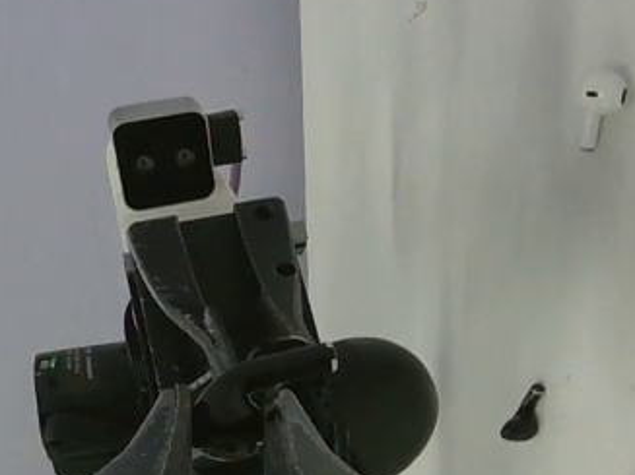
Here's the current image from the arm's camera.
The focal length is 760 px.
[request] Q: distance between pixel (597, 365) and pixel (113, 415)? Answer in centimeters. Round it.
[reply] 22 centimeters
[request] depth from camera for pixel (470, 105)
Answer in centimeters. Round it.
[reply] 41 centimeters
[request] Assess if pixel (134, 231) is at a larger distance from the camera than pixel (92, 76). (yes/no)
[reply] no
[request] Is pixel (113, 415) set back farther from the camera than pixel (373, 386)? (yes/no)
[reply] yes
